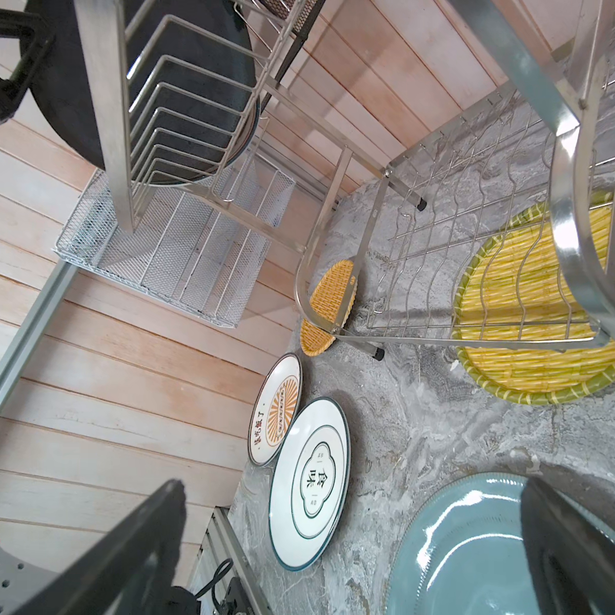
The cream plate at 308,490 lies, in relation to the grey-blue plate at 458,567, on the left side of it in the image.
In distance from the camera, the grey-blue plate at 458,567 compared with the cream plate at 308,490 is closer.
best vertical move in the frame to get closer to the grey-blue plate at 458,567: down
